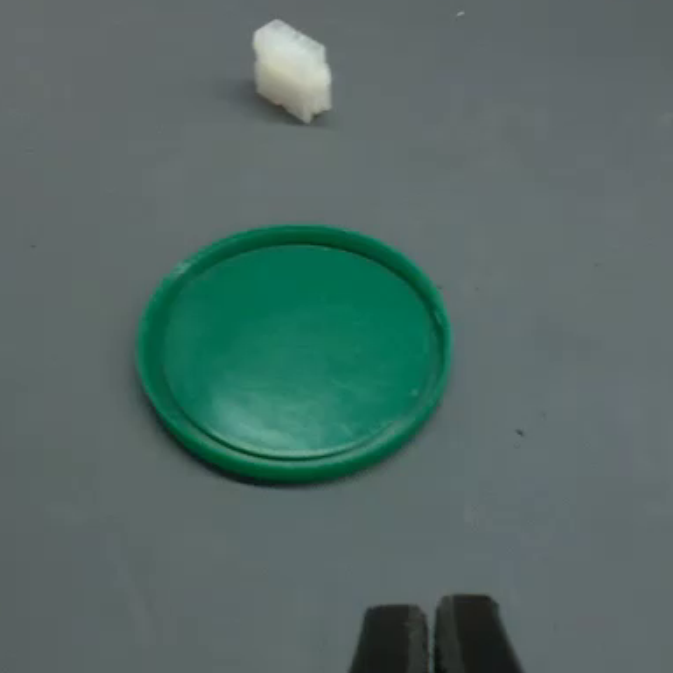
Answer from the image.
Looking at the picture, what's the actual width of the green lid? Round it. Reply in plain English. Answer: Looks like 9 cm.
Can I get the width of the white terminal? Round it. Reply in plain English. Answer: Maybe 3 cm.
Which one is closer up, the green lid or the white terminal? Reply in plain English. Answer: It looks like the green lid is nearer.
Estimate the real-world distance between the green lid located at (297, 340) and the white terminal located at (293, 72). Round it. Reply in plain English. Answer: Estimated: 11 cm.
